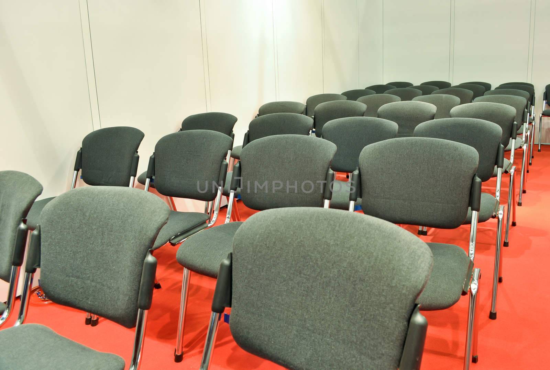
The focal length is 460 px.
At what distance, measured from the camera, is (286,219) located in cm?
125

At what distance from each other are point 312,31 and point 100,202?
19.4 feet

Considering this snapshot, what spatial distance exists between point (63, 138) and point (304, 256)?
2.85 metres

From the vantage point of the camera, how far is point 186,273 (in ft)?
7.74

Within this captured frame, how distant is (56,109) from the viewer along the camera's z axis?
11.1 feet

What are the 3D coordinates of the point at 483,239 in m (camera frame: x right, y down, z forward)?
(1.71, 0.44, 3.76)

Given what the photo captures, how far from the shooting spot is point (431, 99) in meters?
5.29

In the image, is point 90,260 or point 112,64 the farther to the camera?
point 112,64

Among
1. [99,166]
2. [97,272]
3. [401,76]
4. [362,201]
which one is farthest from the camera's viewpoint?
[401,76]

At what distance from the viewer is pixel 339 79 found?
312 inches

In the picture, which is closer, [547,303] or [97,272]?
[97,272]

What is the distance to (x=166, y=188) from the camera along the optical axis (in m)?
3.01

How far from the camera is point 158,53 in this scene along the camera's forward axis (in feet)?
13.8

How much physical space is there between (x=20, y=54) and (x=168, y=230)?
1.69 metres

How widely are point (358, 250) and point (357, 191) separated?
123cm

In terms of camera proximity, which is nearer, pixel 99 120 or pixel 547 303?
pixel 547 303

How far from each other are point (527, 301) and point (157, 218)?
2.33 metres

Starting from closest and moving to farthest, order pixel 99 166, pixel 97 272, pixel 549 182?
pixel 97 272 < pixel 99 166 < pixel 549 182

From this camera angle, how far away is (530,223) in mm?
4031

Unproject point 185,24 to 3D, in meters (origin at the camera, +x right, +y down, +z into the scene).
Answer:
(-0.88, -1.57, 4.49)

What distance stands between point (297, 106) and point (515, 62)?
16.5 feet

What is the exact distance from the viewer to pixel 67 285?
1599mm

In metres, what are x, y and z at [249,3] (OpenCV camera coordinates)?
(-0.30, -2.13, 5.38)
